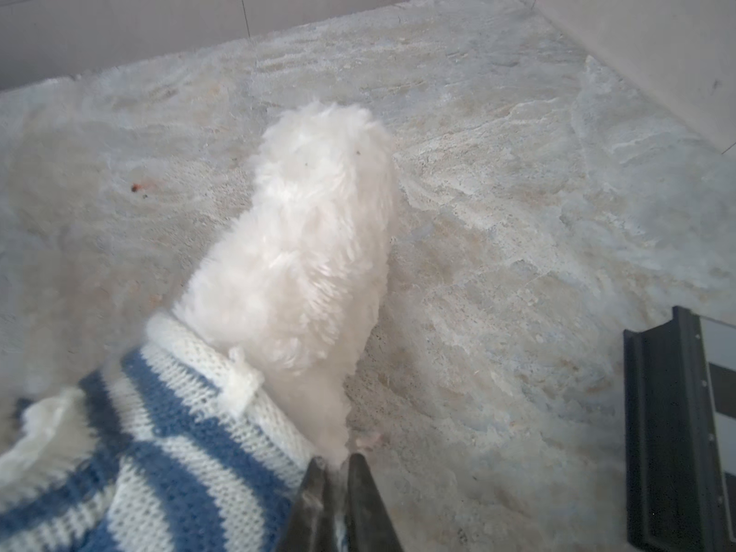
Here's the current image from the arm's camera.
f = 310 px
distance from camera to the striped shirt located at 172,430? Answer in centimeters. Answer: 8.0 cm.
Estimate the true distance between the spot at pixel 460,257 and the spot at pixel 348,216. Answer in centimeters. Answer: 16.4 cm.
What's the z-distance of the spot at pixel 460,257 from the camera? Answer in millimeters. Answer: 261 mm.
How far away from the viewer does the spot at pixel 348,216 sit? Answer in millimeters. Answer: 119 mm.
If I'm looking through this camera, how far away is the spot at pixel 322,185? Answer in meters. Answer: 0.118 m.
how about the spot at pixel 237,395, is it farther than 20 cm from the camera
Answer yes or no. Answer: No.
